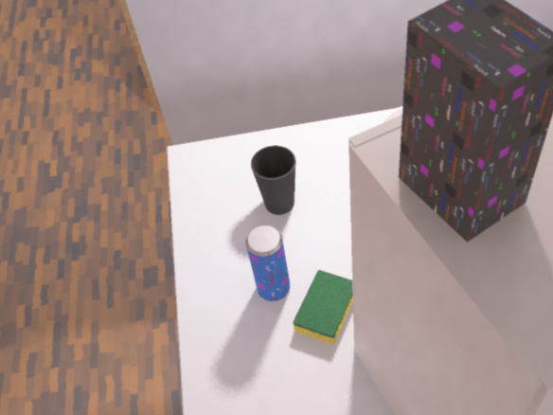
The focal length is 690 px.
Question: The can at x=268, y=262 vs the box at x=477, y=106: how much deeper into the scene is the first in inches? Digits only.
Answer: 20.0

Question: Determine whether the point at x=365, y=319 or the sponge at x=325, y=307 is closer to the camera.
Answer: point at x=365, y=319

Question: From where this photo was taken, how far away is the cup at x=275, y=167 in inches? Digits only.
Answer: 45.4

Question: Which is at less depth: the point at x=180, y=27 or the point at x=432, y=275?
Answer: point at x=432, y=275

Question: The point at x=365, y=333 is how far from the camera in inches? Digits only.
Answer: 35.3

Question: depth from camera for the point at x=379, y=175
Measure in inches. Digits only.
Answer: 24.7

